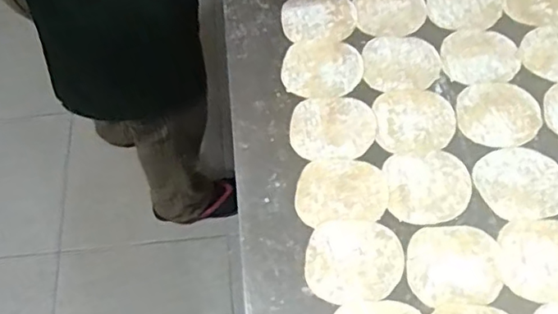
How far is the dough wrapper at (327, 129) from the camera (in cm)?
59.4
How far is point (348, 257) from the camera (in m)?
0.52
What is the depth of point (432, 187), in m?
0.56
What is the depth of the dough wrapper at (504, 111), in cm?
60.2
